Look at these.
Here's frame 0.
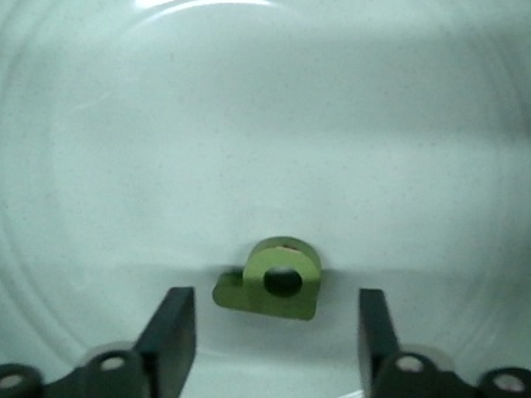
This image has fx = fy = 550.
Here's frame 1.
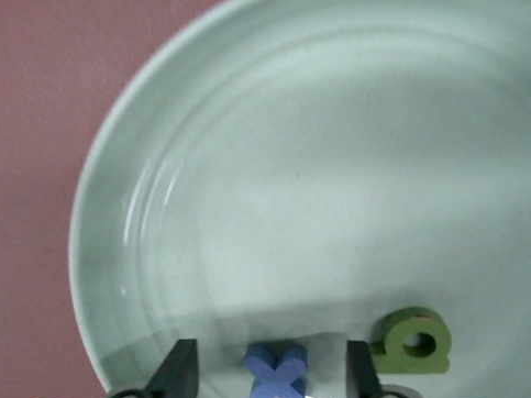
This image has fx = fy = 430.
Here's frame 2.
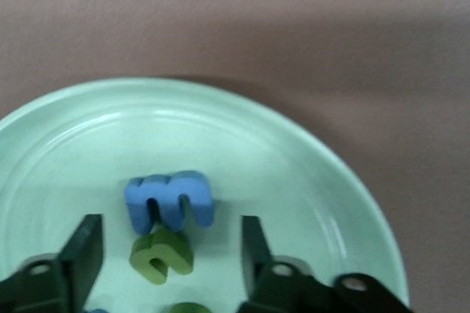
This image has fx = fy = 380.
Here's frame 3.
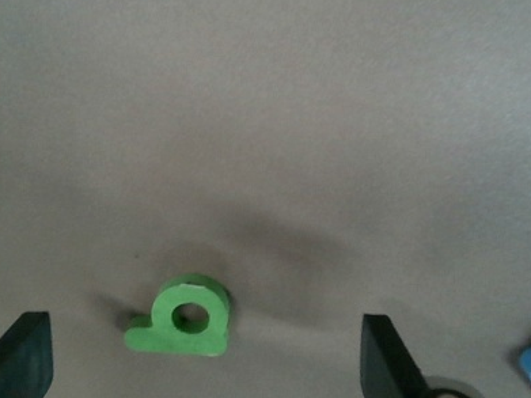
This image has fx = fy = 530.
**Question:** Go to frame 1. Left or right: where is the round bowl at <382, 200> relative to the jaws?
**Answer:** right

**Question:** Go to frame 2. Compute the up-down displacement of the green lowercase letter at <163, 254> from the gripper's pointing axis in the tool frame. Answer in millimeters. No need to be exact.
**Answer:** down 2

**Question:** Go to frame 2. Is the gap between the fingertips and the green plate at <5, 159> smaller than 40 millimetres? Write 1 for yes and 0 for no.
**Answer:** 0

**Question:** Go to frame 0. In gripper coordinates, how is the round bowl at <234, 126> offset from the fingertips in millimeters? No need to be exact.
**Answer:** left 12, up 64 and forward 3

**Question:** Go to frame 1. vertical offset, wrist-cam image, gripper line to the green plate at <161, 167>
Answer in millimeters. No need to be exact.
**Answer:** up 80

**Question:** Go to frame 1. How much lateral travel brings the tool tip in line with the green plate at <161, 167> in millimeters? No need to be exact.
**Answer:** left 36

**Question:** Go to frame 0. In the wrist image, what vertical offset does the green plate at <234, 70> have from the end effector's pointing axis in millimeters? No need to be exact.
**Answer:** up 80

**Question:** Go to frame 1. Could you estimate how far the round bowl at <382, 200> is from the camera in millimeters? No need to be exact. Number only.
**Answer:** 147

